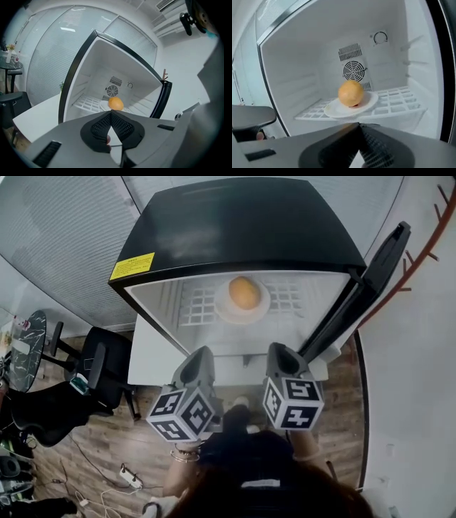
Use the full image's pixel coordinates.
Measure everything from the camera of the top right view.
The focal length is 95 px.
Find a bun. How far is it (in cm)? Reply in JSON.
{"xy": [351, 93], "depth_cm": 21.8}
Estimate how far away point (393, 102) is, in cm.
21.4
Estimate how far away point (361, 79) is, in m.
0.344
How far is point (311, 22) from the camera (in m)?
0.179
